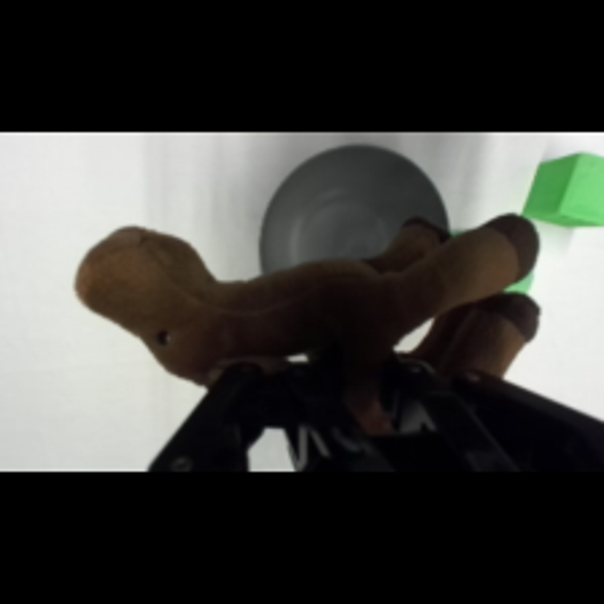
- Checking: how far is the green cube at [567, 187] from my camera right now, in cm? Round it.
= 31
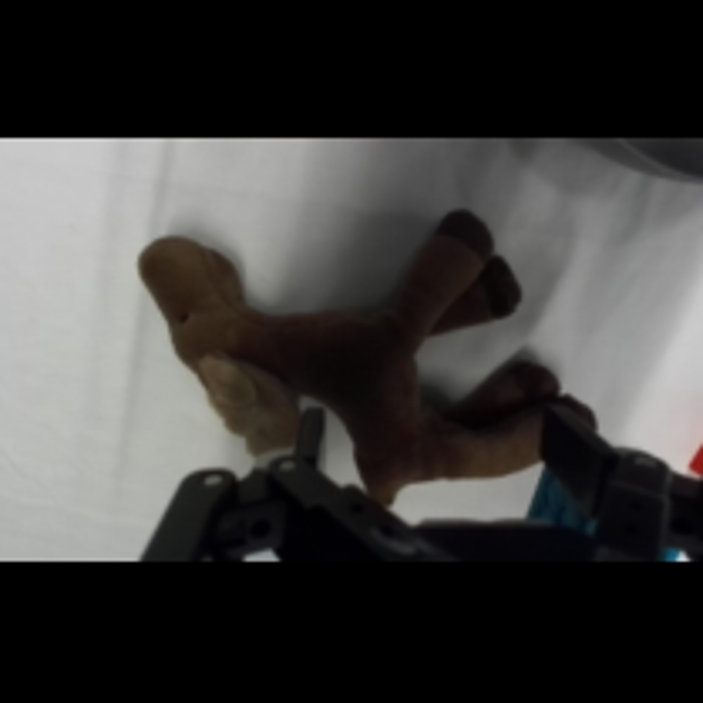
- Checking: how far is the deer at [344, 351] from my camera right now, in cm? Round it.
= 18
